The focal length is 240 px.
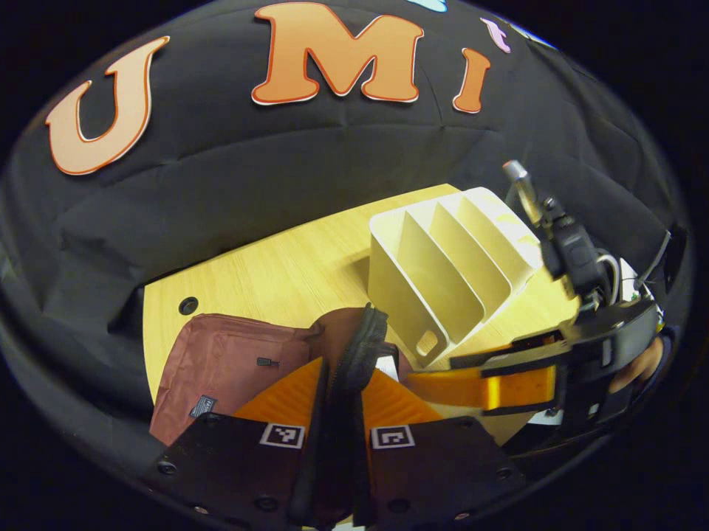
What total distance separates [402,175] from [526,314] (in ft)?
1.804

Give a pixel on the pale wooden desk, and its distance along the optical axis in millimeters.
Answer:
(278, 273), 520 millimeters

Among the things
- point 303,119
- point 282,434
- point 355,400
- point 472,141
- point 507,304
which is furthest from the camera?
point 472,141

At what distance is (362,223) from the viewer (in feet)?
2.144

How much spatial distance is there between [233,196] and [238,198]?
1.3 cm

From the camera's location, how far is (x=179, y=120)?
236 millimetres

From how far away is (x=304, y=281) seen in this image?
0.506m

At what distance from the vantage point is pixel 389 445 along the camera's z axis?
56 mm

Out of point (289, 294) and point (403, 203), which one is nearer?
point (289, 294)

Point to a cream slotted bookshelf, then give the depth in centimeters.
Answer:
(447, 259), 34.7 centimeters

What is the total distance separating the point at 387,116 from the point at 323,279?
46.1 cm

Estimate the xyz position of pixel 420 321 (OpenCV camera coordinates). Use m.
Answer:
(0.098, 0.091, 0.327)

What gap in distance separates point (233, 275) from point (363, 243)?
13.18 inches

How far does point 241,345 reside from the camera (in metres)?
0.317

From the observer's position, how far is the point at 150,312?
413 mm

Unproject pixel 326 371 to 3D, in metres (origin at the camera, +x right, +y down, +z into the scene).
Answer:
(-0.015, 0.069, 0.122)

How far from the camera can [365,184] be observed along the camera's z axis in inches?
24.00

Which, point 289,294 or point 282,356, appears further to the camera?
point 289,294

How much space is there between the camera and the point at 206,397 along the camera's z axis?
24.4 cm
